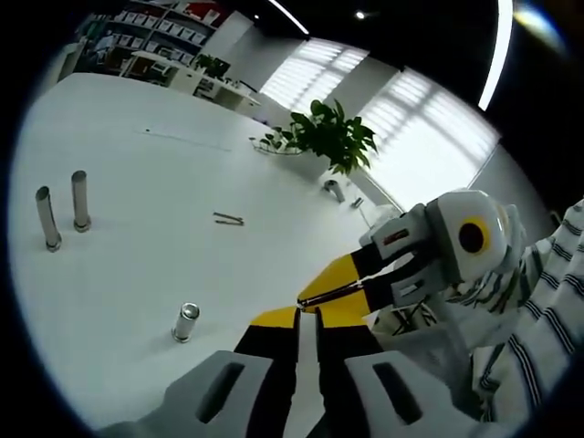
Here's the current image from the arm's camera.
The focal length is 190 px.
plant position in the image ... (330, 137)
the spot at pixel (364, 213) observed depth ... 107.2cm.
